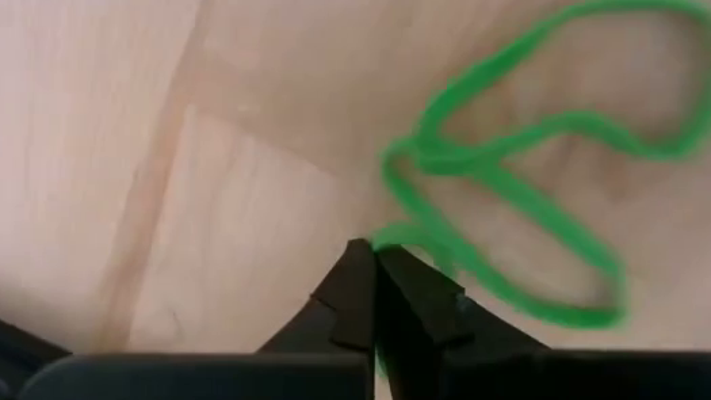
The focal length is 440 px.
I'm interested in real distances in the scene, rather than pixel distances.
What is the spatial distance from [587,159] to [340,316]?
7.6 cm

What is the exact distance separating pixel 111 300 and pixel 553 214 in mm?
142

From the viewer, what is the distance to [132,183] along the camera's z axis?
0.416 feet

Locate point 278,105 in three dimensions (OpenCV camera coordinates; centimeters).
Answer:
(-2.0, -2.4, 11.2)

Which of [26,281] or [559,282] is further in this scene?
[26,281]

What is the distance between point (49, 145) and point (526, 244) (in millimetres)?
140

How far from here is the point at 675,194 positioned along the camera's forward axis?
0.109 m

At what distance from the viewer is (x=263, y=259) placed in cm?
13.2

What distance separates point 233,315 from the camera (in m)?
0.142

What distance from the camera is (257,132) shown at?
115 millimetres

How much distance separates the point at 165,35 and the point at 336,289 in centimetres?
7.9

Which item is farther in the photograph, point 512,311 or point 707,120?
point 512,311

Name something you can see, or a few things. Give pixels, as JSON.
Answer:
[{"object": "green rubber band", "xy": [542, 198]}]

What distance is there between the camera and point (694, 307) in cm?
12.1

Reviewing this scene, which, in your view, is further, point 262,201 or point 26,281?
point 26,281

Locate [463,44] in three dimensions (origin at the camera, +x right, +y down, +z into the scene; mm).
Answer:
(25, -36, 101)

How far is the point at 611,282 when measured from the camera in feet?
0.397

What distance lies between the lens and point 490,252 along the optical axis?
12.2cm
